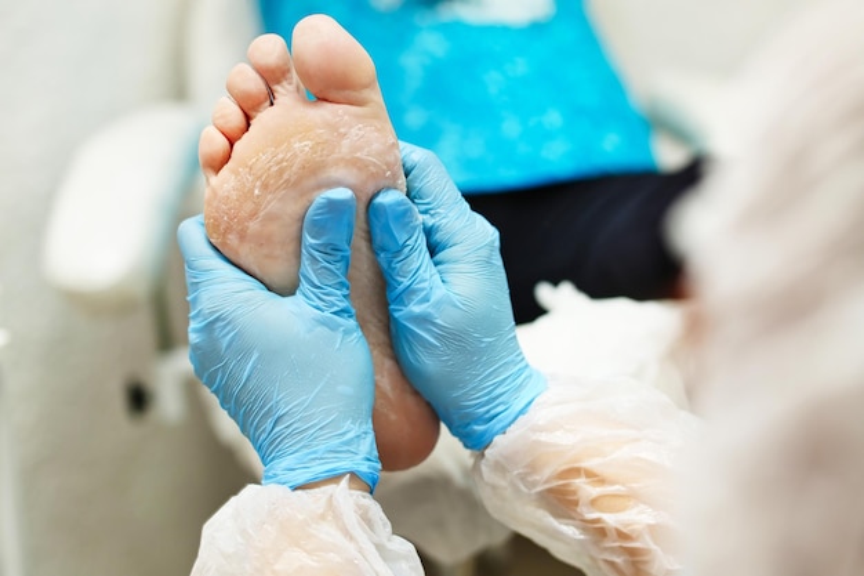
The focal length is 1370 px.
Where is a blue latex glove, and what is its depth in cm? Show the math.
Position in the image: (452, 303)
Opposite edges: (402, 148), (493, 438)
Size in the image = sqrt((493 - 402)^2 + (438 - 148)^2) = 304 px
Physical size: about 15.0 cm
Distance from the camera = focal length * physical size / size in the image = 1370 * 15.0 / 304 = 67.6 cm
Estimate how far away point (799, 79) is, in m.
0.427
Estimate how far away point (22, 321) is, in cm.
89.5
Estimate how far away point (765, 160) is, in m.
0.429
